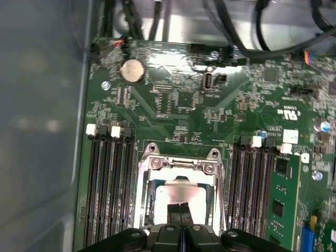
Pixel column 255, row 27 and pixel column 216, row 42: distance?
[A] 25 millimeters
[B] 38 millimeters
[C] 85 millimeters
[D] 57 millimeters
B

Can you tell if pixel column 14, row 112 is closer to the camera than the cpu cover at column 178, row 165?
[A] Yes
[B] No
A

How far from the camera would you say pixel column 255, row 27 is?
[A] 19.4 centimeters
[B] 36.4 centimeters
A

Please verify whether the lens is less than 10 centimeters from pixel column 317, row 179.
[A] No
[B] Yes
A

